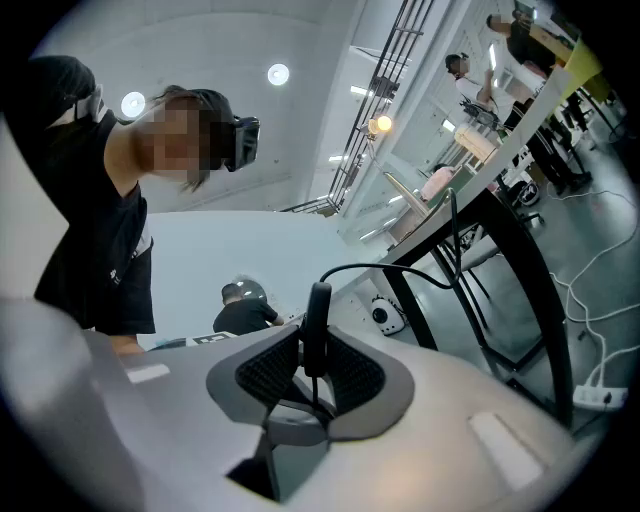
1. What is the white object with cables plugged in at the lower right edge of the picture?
It is a white power strip lying on the floor.
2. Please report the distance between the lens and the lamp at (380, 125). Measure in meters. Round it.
0.4 m
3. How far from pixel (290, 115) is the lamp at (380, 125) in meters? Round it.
5.1 m
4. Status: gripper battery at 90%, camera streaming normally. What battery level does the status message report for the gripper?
90%
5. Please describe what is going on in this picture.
This is a tilted fisheye view of a large, bright indoor workspace with a gripper in the foreground. A person in dark clothes with a headset stands on the left, and another person in black is lower down in the background. On the right are a table with black legs, several more people and white cables on a grey floor.
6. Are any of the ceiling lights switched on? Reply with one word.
Yes
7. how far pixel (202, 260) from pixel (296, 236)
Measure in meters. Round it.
1.4 m
